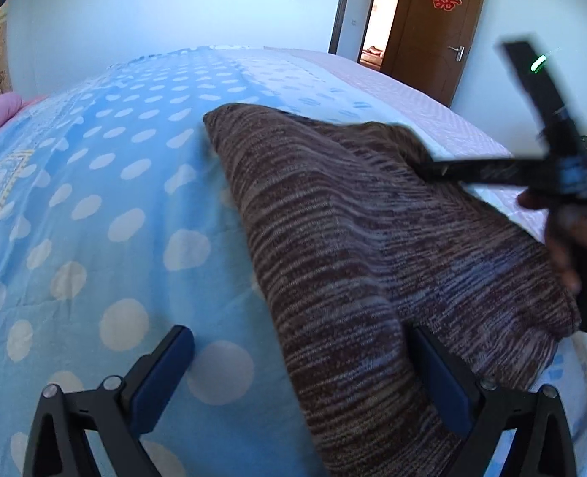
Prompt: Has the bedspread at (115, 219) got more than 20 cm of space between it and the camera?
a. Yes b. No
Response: b. No

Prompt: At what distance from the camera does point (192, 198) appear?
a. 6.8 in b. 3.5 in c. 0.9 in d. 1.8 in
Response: a. 6.8 in

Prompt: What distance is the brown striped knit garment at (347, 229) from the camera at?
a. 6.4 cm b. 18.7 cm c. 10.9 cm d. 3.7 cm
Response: c. 10.9 cm

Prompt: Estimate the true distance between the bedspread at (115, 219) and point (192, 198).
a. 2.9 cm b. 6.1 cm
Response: b. 6.1 cm

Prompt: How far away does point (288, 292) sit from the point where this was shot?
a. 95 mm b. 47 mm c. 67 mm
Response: a. 95 mm

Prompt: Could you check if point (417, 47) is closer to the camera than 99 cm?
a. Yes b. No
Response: b. No

